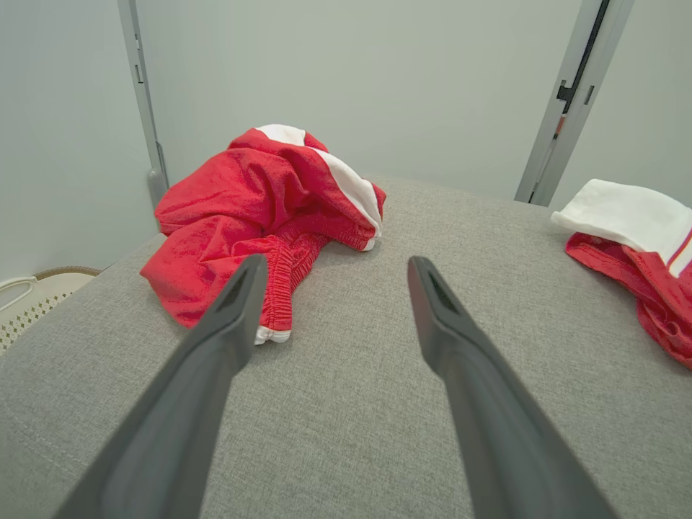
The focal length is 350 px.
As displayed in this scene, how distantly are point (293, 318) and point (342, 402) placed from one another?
0.243 feet

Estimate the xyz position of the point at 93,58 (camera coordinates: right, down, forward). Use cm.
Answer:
(-44.0, -35.2, 56.4)

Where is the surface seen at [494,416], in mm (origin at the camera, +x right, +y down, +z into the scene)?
(26, 27, 63)

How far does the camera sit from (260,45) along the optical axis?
30.89 inches

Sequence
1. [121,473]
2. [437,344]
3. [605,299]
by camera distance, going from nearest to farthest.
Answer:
1. [121,473]
2. [437,344]
3. [605,299]

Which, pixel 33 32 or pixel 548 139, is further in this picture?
pixel 548 139

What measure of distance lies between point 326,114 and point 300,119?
6.8cm

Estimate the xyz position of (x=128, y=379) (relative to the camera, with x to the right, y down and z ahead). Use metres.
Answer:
(-0.146, 0.081, 0.228)

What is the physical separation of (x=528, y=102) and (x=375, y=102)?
1.033 ft

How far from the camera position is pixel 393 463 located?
20.2 centimetres

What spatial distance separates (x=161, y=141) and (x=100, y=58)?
43.1cm

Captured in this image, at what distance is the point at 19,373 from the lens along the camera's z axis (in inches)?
9.28

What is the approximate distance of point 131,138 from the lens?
2.242ft

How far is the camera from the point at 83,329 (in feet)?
0.847

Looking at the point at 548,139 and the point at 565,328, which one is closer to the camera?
the point at 565,328

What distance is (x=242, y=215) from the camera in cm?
26.2

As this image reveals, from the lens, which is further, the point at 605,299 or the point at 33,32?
the point at 33,32

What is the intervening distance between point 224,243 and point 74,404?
143 mm

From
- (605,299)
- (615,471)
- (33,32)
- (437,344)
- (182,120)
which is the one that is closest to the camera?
(437,344)

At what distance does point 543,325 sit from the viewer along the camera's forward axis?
28.3 cm

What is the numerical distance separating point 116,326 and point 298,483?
6.99 inches

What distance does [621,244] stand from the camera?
1.079ft

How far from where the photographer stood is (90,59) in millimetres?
560
